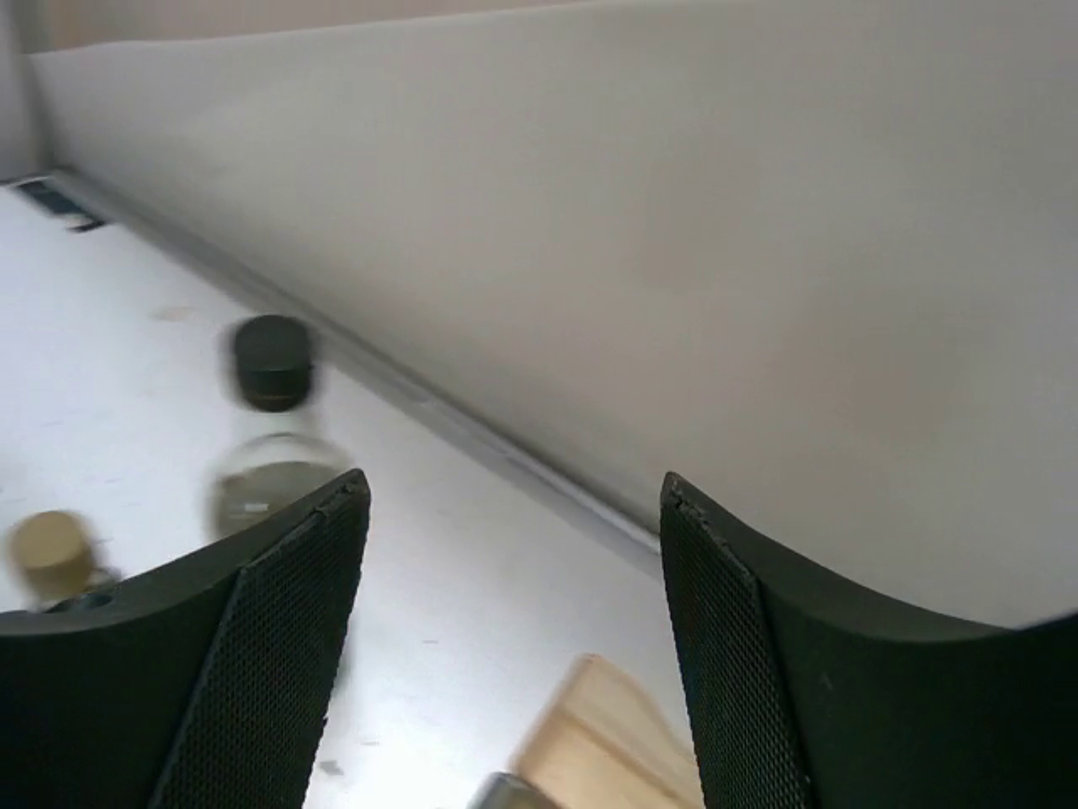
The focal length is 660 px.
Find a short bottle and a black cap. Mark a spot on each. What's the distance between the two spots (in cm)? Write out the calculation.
Short bottle: at (282, 459), depth ≈ 26.6 cm
Black cap: at (272, 344), depth ≈ 22.7 cm
Offset across the image ≈ 4.4 cm
Depth offset = 26.6 - 22.7 = 3.9 cm
Straight-line distance = sqrt(offset across the image^2 + depth offset^2) = sqrt(4.4^2 + 3.9^2) = 5.9 cm
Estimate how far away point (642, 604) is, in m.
0.479
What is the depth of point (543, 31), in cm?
38.4
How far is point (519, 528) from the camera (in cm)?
50.3
